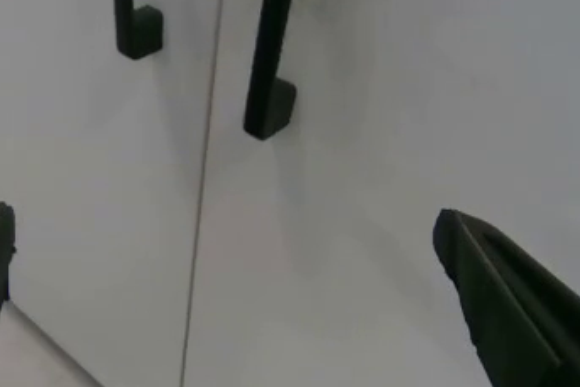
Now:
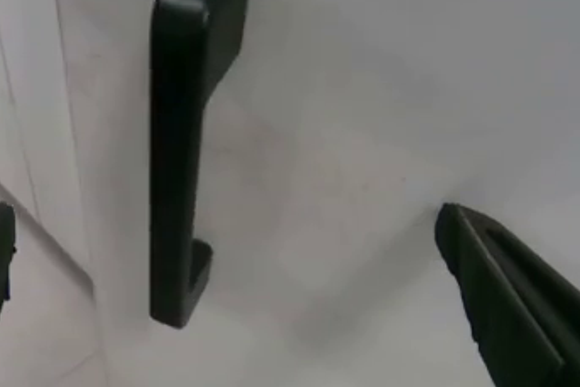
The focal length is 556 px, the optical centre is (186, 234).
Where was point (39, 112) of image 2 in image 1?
out of view
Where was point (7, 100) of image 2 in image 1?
out of view
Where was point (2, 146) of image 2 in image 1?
out of view
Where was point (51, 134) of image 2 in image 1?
out of view
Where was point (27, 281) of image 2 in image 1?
out of view
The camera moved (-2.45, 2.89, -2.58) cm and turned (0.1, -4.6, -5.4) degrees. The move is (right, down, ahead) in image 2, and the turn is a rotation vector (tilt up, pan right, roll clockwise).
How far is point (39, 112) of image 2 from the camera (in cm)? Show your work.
Same point in image 1: out of view, so can't triangulate
Depth by eye ≈ 62.3 cm
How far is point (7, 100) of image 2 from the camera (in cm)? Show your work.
Same point in image 1: out of view, so can't triangulate
Depth by eye ≈ 68.6 cm
